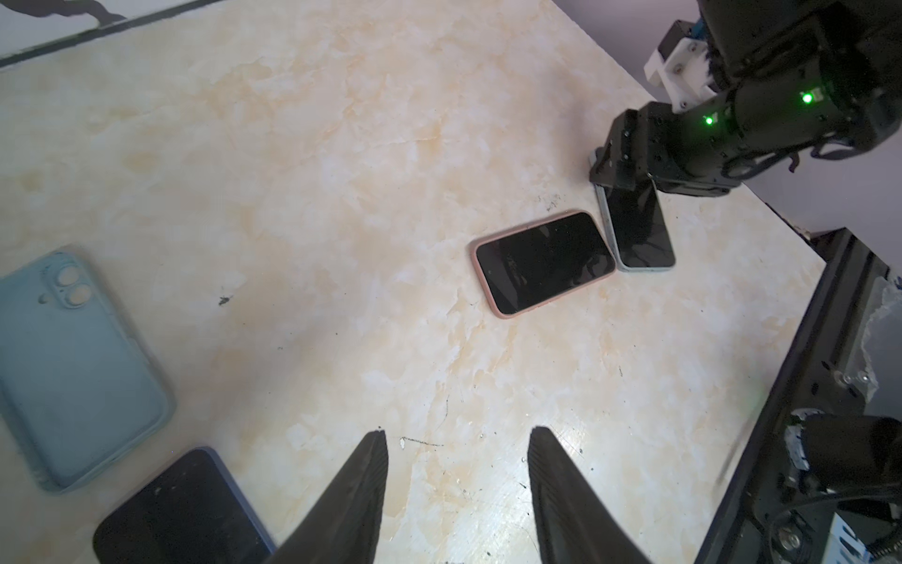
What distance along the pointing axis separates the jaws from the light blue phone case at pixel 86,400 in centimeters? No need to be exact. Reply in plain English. Roughly 10 cm ahead of the tips.
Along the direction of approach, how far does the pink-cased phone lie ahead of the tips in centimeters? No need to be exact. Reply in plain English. Roughly 24 cm.
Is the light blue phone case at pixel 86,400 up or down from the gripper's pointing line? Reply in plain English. It's down.
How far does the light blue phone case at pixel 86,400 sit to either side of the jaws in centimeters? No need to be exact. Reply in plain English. My estimate is 25 cm left.
